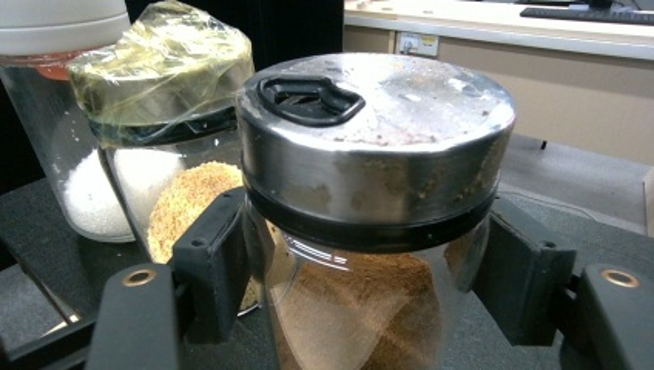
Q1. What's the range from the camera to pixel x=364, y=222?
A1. ~5 cm.

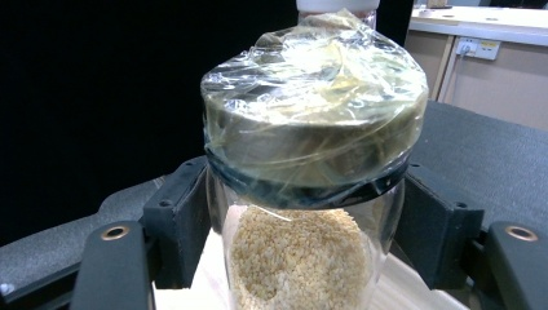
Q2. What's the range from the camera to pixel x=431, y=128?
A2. ~26 cm.

